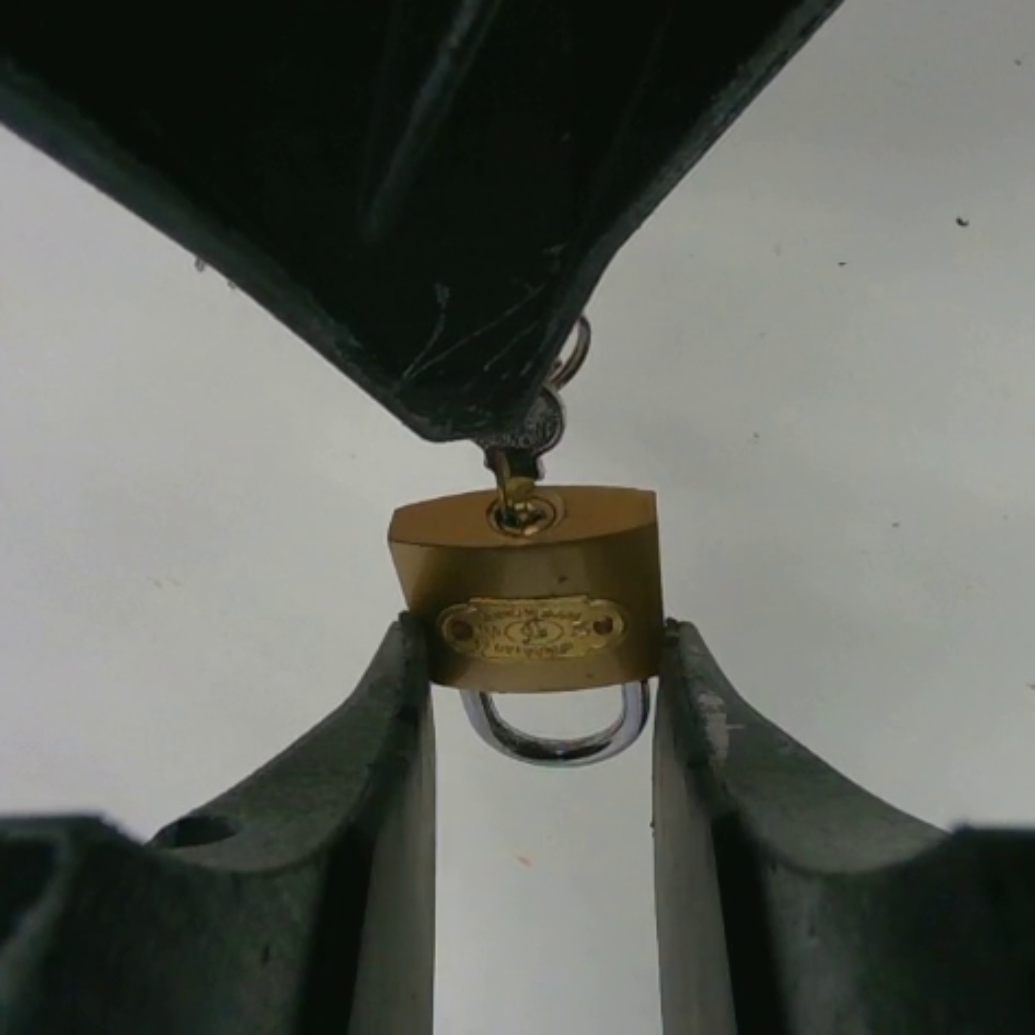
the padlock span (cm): 3.4
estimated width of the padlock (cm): 2.3
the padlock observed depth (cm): 12.1
